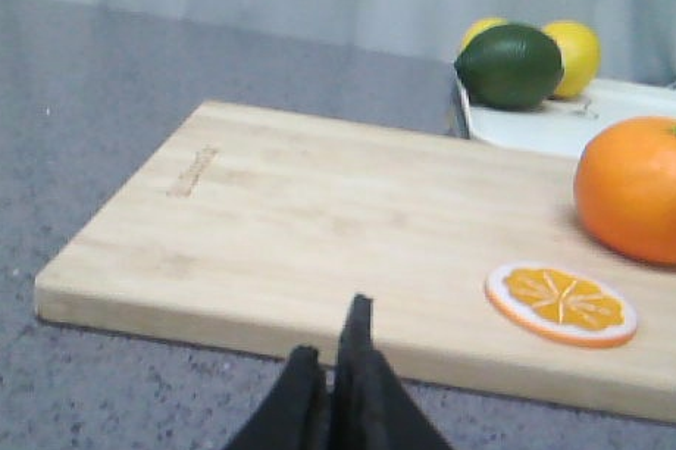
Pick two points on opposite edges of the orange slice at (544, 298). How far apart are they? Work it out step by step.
True size ≈ 5.7 cm
Edges: (487, 278), (633, 331)
Apparent size = sqrt((633 - 487)^2 + (331 - 278)^2) = 155 px
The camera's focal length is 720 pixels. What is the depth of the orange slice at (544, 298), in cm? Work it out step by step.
Distance from the camera = focal length * true size / apparent size = 720 * 5.7 / 155 = 26.5 cm
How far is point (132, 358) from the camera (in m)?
0.249
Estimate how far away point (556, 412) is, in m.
0.252
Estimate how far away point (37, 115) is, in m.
0.456
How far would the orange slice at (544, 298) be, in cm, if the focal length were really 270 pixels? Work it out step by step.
Distance from the camera = focal length * true size / apparent size = 270 * 5.7 / 155 = 9.9 cm
